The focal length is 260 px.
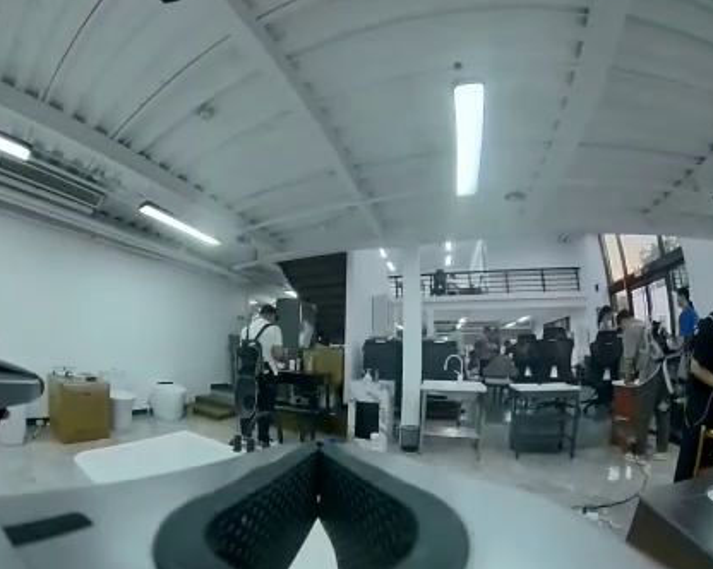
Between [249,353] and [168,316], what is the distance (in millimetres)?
1738

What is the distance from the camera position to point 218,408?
3091 mm

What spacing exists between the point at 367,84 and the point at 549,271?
863.8 centimetres

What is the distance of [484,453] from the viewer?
2500mm

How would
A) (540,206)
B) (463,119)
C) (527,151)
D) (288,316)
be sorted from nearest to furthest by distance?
(463,119) < (527,151) < (540,206) < (288,316)

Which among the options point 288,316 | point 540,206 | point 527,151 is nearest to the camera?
point 527,151

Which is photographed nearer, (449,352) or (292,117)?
(292,117)

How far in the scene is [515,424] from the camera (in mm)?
2658

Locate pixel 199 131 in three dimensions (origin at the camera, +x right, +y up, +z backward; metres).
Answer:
(-1.250, 1.324, -1.793)

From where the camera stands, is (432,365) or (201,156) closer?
(201,156)

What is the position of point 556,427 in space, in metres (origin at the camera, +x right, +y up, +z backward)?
(2.562, -1.676, -2.555)

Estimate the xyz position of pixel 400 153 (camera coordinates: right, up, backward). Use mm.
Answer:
(414, 1207, -2305)

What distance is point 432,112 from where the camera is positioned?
184.1 cm

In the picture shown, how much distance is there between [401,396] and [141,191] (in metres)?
3.898

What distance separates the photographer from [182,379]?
10.941 feet

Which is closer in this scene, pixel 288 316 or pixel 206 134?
pixel 206 134

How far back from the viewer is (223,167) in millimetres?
2269

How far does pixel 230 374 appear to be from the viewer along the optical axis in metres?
4.288

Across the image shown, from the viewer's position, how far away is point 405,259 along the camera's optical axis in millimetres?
3468

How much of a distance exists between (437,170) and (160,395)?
4.353m

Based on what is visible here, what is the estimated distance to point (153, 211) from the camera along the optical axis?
226.5 centimetres

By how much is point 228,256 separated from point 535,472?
16.475 ft

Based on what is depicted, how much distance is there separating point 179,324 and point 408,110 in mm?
3963
